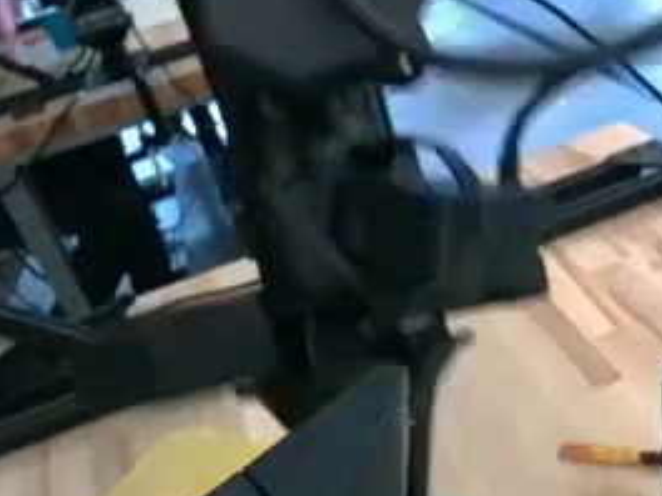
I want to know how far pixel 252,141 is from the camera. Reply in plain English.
The camera sees pixel 252,141 at a depth of 0.29 m.
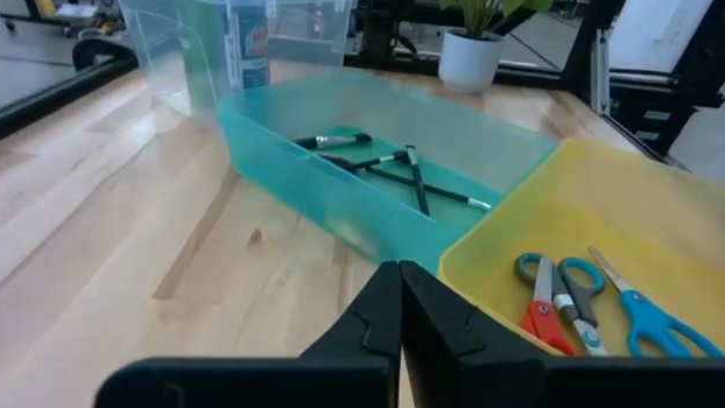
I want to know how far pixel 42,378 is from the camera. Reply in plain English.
The camera sees pixel 42,378 at a depth of 0.19 m.
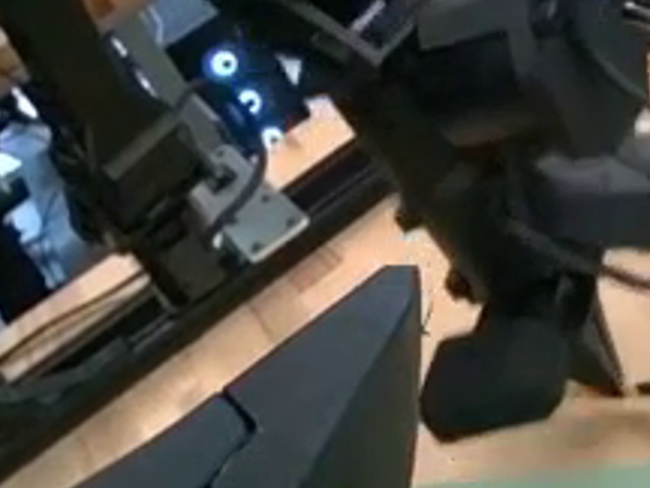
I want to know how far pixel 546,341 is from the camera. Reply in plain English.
The camera sees pixel 546,341 at a depth of 0.39 m.
